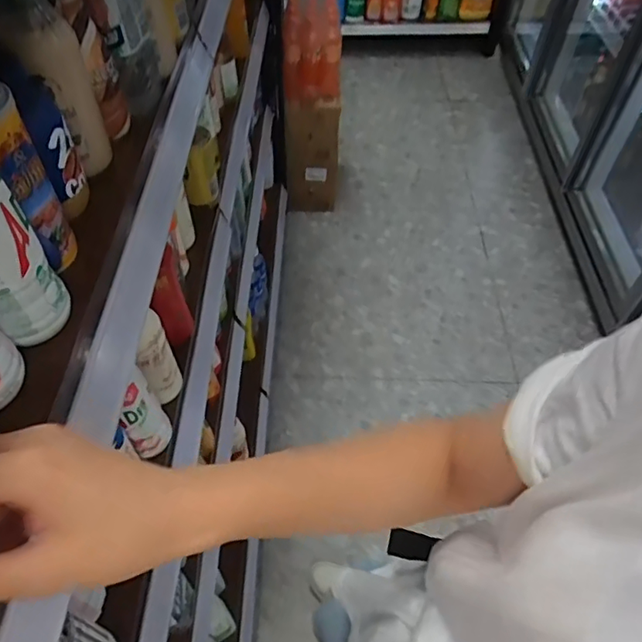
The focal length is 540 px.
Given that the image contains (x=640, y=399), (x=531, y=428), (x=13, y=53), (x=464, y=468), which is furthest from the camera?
(x=13, y=53)

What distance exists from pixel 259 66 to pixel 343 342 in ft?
2.925

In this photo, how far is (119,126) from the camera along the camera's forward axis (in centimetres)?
58.1

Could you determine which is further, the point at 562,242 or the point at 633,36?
the point at 562,242

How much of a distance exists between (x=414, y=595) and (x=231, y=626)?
80.5 cm

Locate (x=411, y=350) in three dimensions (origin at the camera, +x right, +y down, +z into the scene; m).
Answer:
(0.305, 0.106, 1.886)

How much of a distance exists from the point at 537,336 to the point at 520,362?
174 mm

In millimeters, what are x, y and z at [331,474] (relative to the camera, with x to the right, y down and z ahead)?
(6, 94, 326)

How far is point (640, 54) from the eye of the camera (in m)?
1.685

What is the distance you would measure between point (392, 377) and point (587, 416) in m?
1.537

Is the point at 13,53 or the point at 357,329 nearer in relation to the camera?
the point at 13,53

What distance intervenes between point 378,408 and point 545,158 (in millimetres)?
1407

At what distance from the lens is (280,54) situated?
1832 mm

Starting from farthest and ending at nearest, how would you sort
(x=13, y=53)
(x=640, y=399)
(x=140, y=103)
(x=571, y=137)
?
(x=571, y=137) → (x=140, y=103) → (x=13, y=53) → (x=640, y=399)

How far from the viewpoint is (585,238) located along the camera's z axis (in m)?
2.136

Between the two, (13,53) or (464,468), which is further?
(13,53)

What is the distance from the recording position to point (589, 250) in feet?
7.005

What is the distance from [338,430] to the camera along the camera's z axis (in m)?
1.679

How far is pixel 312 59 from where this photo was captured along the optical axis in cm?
194.1

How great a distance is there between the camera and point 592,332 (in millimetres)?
1910

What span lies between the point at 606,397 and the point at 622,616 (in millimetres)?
97

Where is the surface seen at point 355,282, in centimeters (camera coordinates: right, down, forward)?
(12.4, -13.9, 205.4)

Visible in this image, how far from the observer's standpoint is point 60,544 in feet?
0.716
